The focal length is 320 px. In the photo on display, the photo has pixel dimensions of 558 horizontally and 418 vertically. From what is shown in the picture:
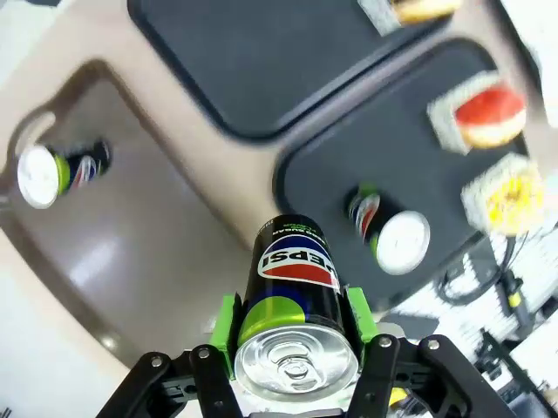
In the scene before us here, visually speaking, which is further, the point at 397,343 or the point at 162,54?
the point at 162,54

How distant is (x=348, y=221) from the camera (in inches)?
14.85

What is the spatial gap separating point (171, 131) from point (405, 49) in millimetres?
284

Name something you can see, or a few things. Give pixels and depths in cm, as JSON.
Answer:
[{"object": "Pepsi can", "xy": [296, 261], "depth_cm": 14.1}]

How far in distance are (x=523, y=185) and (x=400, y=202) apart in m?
0.173

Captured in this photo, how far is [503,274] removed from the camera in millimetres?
591

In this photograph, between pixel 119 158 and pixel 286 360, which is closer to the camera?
pixel 286 360

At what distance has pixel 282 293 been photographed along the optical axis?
0.120 metres

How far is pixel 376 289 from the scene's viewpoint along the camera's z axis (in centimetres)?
41.2

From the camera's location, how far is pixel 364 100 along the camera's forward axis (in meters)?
0.331

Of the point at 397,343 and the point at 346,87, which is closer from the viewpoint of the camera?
the point at 397,343

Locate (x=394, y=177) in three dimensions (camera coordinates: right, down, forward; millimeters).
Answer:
(140, -43, 362)

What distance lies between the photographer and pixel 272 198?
362 mm

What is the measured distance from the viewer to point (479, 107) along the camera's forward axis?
10.84 inches

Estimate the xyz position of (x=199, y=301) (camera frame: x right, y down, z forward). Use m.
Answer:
(-0.105, 0.118, 0.400)

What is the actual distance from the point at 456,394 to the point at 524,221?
334 millimetres

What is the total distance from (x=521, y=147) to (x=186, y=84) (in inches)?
17.85

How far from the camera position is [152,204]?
0.353 m
